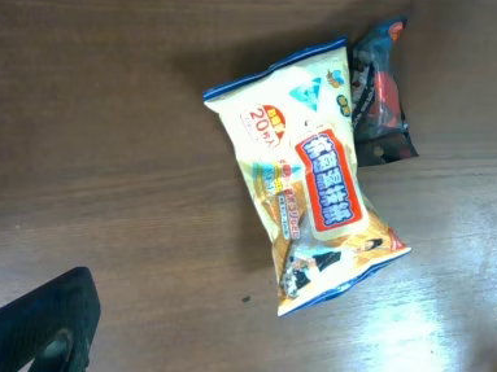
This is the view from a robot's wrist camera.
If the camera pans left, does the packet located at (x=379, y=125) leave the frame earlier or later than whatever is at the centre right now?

earlier

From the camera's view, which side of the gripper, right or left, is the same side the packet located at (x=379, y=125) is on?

right

